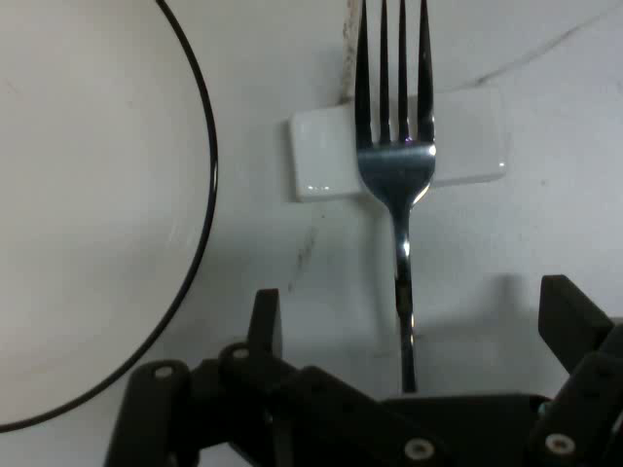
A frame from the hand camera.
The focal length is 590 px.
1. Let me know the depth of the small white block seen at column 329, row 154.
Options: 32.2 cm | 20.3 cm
20.3 cm
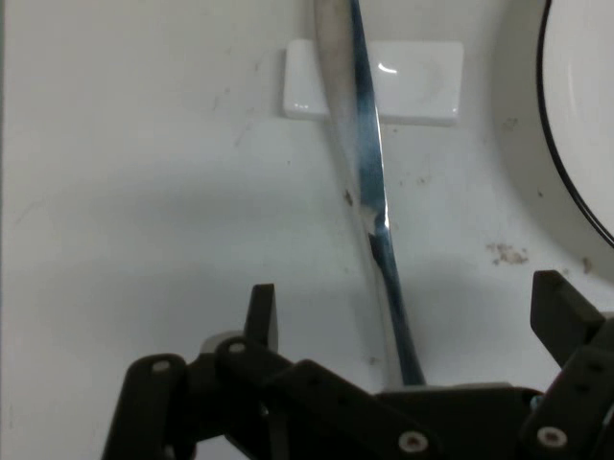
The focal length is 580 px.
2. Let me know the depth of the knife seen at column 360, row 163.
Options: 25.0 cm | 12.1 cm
25.0 cm
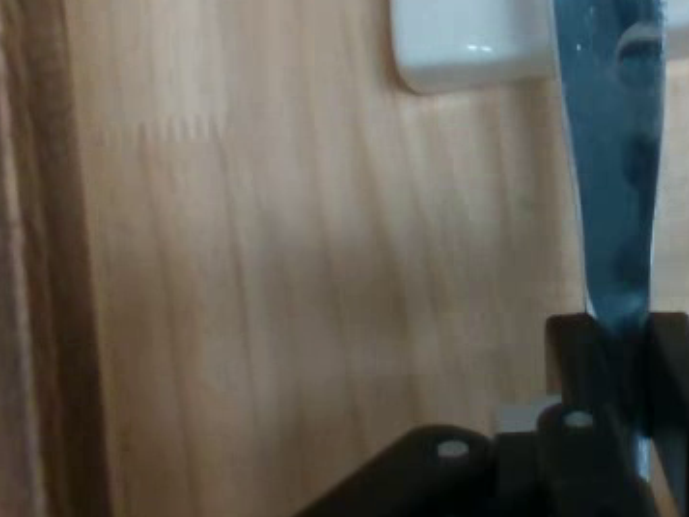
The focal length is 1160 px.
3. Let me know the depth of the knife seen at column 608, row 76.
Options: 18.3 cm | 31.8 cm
18.3 cm
